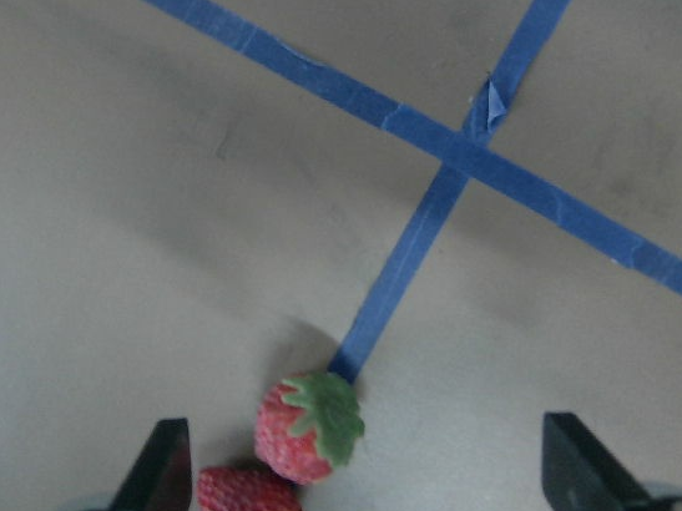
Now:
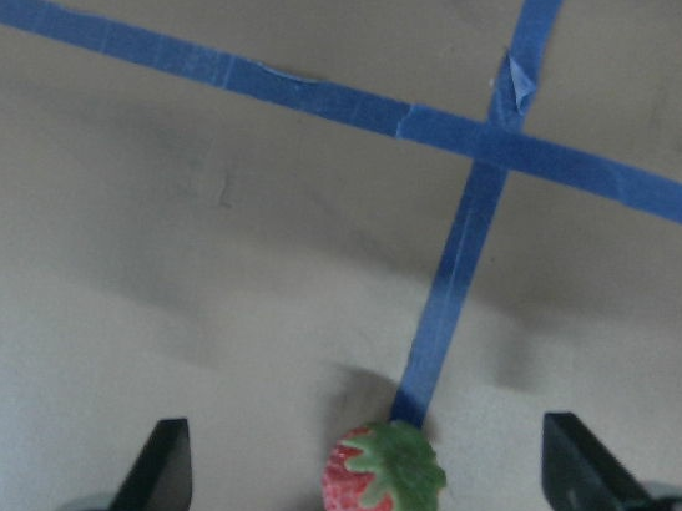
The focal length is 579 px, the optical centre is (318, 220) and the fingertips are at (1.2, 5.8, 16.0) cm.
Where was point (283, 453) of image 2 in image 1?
[227, 386]
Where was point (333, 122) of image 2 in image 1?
[330, 104]
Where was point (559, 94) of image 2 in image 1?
[524, 121]
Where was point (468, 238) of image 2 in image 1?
[424, 229]
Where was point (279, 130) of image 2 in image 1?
[282, 100]
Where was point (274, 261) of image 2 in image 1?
[254, 215]
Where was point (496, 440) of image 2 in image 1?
[413, 408]
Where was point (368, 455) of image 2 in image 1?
[302, 394]
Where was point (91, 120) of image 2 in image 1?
[117, 55]
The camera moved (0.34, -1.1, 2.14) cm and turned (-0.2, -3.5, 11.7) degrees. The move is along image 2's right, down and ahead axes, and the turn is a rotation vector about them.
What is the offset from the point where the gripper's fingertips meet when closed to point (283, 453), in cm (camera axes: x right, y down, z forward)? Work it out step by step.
Match in image 1: (227, 386)
Lens distortion: small
With the camera's turn undone = (227, 386) rotated by (0.2, 3.5, -11.7) degrees = (298, 394)
Disparity in y = 394 − 453 = -59 px
Pixels from centre = 394 − 220 = 174 px
Depth = (focal length × move down − pixels from centre × move ahead) / disparity = (579 × (-1.1) − 174 × 2.14) / (-59) = (-636.9 − 372.36) / (-59) = -1009.26 / (-59) = 17.1 cm
Right of the camera = (x − centre x) × depth / focal length = (283 − 318) × 17.1 / 579 = -1.0 cm
Down from the camera = (y − centre y) × depth / focal length = (453 − 220) × 17.1 / 579 = 6.9 cm
From the fingertips = (right, down, depth) − fingertips = (-1.0, 6.9, 17.1) − (1.2, 5.8, 16.0) = (-2.2, 1.1, 1.1) cm
Between the fingers? maybe
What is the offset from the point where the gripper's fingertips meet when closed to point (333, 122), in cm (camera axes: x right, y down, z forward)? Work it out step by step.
Match in image 1: (330, 104)
Lens distortion: small
With the camera's turn undone = (330, 104) rotated by (0.2, 3.5, -11.7) degrees = (341, 98)
Disparity in y = 98 − 122 = -24 px
Pixels from centre = 98 − 220 = -122 px
Depth = (focal length × move down − pixels from centre × move ahead) / disparity = (579 × (-1.1) − (-122) × 2.14) / (-24) = (-636.9 − (-261.08)) / (-24) = -375.82 / (-24) = 15.7 cm
Right of the camera = (x − centre x) × depth / focal length = (333 − 318) × 15.7 / 579 = 0.4 cm
Down from the camera = (y − centre y) × depth / focal length = (122 − 220) × 15.7 / 579 = -2.7 cm
From the fingertips = (right, down, depth) − fingertips = (0.4, -2.7, 15.7) − (1.2, 5.8, 16.0) = (-0.8, -8.5, -0.3) cm
Between the fingers? no
